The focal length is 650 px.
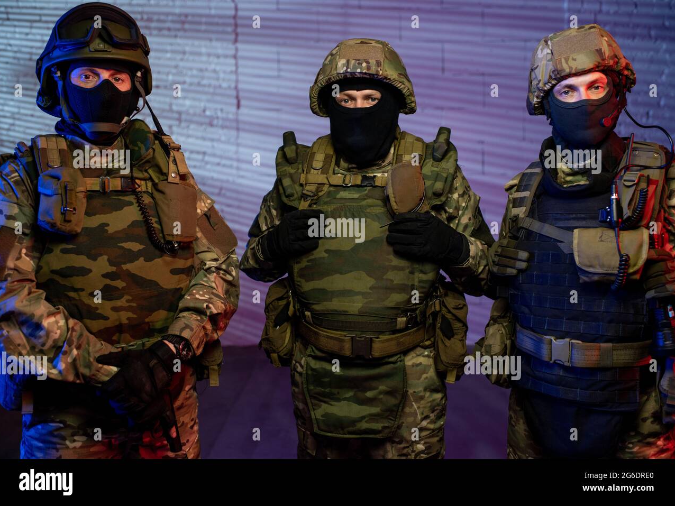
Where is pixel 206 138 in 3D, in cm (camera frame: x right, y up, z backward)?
(-106, 92, -521)

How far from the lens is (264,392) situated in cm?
473

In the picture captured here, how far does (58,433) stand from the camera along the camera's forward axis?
226cm

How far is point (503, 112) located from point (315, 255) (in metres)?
2.86

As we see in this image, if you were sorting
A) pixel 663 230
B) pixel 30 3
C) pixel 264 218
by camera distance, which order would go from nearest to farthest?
pixel 663 230, pixel 264 218, pixel 30 3

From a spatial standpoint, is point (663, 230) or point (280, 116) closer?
point (663, 230)

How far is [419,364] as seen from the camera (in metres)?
2.51

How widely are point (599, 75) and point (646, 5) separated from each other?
2719mm

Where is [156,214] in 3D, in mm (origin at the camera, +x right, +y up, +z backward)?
(-666, 142, -2384)

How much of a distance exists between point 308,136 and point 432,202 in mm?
2727

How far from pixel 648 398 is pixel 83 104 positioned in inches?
90.2

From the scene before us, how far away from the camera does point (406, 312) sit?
2.48 m

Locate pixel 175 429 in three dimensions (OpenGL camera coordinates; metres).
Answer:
(-0.58, -0.63, -2.31)

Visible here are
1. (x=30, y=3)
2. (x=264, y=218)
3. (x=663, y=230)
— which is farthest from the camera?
(x=30, y=3)

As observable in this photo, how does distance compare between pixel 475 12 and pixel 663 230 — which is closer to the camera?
pixel 663 230

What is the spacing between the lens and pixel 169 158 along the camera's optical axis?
8.06 feet

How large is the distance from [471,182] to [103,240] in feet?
10.8

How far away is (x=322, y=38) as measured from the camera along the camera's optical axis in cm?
488

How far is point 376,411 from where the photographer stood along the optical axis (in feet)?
8.02

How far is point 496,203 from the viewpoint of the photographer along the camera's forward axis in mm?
4936

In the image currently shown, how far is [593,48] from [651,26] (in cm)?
269

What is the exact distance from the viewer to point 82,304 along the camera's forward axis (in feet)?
7.45

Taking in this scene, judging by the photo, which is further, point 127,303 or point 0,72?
point 0,72
